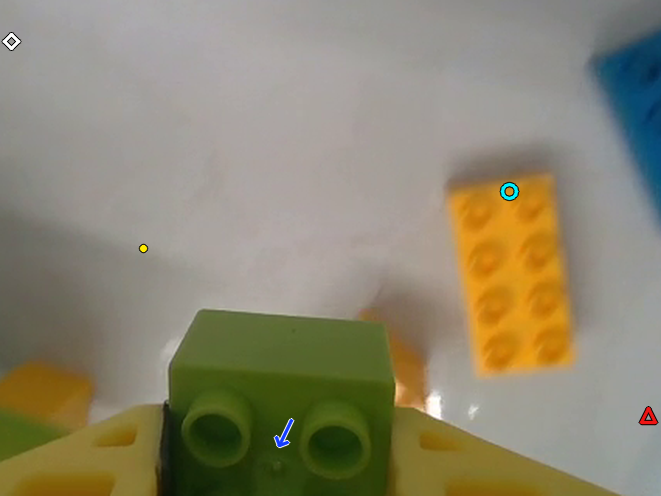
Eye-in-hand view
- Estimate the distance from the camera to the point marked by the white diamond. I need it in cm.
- Approximately 22.0 centimetres.
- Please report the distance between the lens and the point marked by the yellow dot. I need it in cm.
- Approximately 23.5 centimetres.
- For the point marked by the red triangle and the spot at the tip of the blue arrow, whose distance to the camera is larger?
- The point marked by the red triangle.
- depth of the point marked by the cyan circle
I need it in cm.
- Approximately 19.8 centimetres.
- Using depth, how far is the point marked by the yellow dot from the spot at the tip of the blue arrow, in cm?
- Approximately 16.6 centimetres.
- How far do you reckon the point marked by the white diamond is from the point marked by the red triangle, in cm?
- Approximately 27.4 centimetres.
